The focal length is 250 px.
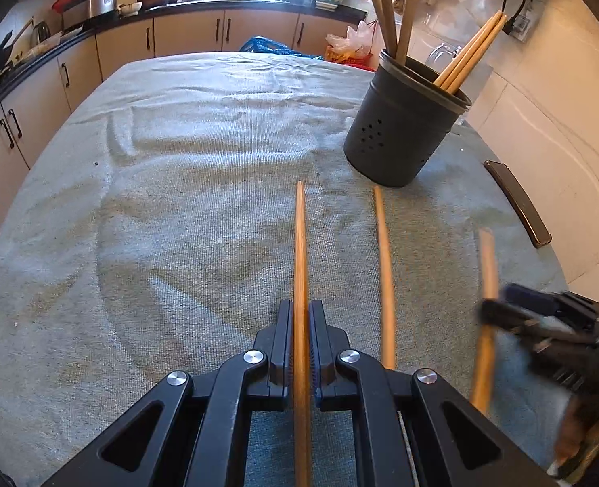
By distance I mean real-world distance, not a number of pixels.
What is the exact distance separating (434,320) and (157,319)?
0.554 ft

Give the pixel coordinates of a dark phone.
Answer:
(518, 203)

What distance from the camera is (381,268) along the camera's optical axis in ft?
0.512

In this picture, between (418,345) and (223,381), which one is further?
(418,345)

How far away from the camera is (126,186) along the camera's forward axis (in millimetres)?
150

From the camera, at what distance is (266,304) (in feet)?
0.424

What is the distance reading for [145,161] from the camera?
166 millimetres

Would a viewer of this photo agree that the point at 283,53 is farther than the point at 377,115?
Yes

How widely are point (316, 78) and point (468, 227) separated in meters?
0.301

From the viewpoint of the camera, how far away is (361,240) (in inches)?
6.54

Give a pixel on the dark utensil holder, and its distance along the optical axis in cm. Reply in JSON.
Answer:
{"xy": [403, 124], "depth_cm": 15.5}

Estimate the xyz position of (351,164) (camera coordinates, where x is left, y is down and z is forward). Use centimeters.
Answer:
(-4.6, -7.0, 21.0)

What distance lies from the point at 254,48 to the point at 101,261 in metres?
0.823

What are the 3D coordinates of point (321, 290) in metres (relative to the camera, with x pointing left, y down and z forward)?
(-0.013, 0.027, 0.141)

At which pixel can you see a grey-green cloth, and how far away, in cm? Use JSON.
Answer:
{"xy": [181, 177], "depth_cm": 16.4}

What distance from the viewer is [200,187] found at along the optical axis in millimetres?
163

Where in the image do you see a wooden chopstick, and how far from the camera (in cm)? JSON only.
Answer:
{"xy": [300, 249], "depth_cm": 14.9}

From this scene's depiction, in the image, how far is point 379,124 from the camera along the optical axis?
0.167 meters

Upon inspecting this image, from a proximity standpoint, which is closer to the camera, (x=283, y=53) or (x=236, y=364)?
(x=236, y=364)

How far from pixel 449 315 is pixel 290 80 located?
338mm

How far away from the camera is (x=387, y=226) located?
17.8cm
